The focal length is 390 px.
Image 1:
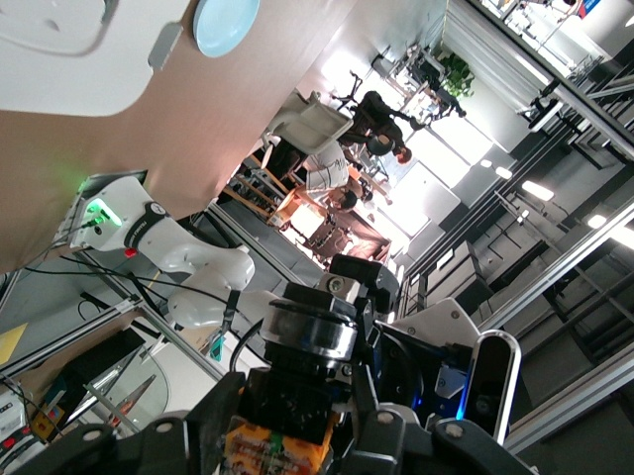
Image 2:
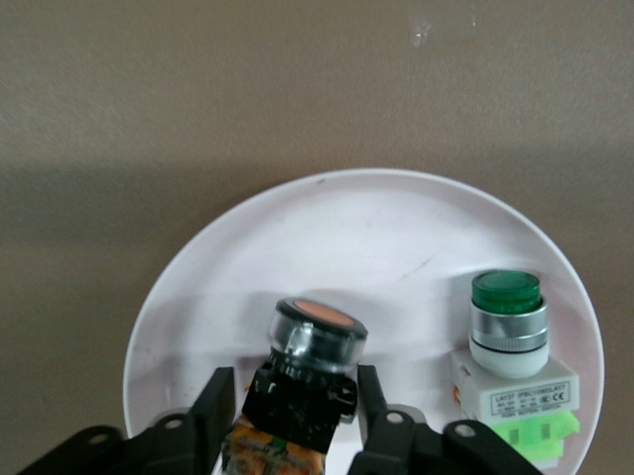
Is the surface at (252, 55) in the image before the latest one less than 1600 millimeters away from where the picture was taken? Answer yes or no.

Yes

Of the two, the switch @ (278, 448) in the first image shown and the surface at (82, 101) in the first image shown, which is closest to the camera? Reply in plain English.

Pretty sure it's the switch @ (278, 448) in the first image shown.

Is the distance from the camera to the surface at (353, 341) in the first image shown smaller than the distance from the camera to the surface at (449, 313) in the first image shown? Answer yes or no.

Yes

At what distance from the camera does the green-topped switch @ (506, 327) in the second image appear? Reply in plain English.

Somewhere near 136 millimeters.

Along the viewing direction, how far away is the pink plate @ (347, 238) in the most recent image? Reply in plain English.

That's 148 millimeters.

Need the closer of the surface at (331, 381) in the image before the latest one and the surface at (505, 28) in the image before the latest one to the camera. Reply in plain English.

The nearer one is the surface at (331, 381) in the image before the latest one.

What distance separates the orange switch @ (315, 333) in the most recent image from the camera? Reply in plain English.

It's roughly 136 millimeters from the lens.

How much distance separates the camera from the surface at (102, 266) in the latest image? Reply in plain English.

Approximately 150 millimeters.

